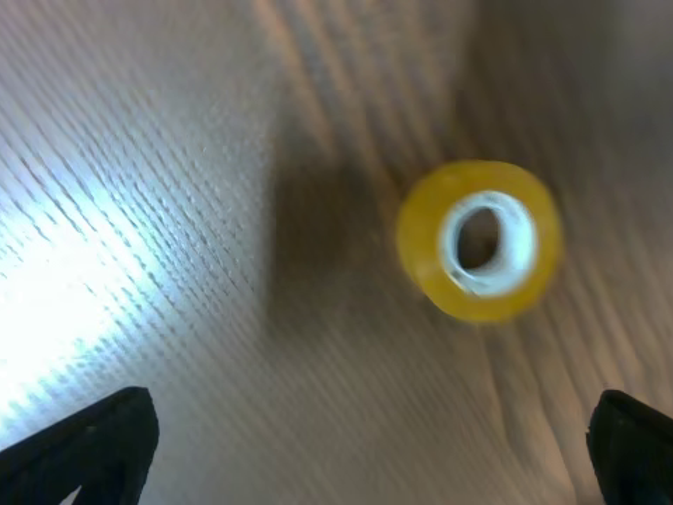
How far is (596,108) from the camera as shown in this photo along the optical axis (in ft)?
0.529

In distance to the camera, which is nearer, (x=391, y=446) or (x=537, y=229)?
(x=537, y=229)

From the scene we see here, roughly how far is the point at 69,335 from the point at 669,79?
0.769 ft

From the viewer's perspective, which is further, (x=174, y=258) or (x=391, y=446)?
(x=391, y=446)

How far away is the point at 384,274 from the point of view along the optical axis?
0.166m

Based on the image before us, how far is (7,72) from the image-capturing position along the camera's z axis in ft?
0.451

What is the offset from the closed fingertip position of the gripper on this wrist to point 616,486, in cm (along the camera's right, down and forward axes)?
(4.7, 1.1, -1.2)

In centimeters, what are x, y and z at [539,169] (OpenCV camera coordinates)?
(7.5, -3.1, 16.4)

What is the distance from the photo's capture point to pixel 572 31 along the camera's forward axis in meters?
0.154

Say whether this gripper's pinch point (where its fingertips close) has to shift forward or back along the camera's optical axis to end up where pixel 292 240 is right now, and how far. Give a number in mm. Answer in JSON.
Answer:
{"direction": "forward", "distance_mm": 64}

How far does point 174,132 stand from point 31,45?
4.4 centimetres

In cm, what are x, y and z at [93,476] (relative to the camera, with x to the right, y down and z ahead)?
(-4.2, 3.9, 8.1)

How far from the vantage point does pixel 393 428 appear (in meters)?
0.182

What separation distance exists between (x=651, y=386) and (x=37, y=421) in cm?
24.7

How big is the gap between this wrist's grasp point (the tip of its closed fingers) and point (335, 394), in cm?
8.3

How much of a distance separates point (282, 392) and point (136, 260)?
0.228 ft

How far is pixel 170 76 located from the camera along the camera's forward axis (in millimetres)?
142

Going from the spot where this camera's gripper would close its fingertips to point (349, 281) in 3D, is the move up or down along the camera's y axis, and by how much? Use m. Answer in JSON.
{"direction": "up", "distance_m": 0.024}

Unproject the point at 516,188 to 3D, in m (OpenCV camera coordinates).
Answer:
(0.059, -0.021, 0.146)

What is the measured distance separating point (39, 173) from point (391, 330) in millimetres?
126

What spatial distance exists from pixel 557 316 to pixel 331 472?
0.111 meters

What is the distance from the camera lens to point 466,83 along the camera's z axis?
15.3cm

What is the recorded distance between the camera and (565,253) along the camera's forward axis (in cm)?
17.3

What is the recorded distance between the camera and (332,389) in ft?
0.572
